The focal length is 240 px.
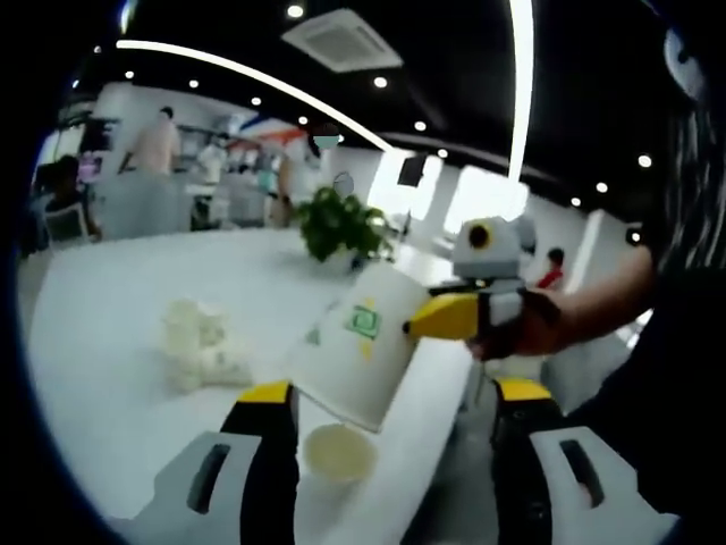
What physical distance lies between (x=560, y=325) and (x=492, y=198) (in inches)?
200.70

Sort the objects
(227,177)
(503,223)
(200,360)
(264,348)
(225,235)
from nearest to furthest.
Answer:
(503,223) → (200,360) → (264,348) → (225,235) → (227,177)

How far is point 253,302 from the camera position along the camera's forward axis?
0.537 m

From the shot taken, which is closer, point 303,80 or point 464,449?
point 464,449

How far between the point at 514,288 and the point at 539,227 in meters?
5.232

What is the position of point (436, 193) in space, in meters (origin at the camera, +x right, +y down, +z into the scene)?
(1.054, -1.894, 5.029)

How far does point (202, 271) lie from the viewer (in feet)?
1.856

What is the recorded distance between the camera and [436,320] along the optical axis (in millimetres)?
131

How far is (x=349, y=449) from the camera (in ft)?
0.629

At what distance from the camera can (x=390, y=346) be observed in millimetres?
121

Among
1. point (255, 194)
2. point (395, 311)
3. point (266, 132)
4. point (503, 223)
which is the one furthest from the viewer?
point (266, 132)

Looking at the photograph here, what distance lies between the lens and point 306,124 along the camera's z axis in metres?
4.785

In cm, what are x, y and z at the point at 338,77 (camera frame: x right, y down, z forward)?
(-75.7, -306.8, 266.5)

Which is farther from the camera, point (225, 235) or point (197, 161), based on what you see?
point (197, 161)

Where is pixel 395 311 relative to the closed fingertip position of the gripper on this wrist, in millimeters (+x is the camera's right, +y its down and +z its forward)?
(6, -34, 1)

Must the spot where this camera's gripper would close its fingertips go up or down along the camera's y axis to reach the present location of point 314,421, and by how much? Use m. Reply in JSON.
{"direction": "down", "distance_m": 0.156}

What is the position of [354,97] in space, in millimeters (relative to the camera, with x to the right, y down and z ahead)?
(-588, -3168, 3295)

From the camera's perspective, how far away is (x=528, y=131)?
266.9 centimetres

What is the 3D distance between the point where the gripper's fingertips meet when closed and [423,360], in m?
0.446

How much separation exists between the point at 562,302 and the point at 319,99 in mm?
4620

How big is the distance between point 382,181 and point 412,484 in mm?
5765

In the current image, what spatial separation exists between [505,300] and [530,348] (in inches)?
4.76

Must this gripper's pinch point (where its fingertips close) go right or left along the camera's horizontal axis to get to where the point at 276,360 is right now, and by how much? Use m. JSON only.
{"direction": "left", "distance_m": 0.201}

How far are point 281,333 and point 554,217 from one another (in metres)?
5.393

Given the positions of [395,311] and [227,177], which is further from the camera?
[227,177]

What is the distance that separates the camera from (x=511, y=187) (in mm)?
4364

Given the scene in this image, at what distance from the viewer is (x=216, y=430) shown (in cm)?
20.9
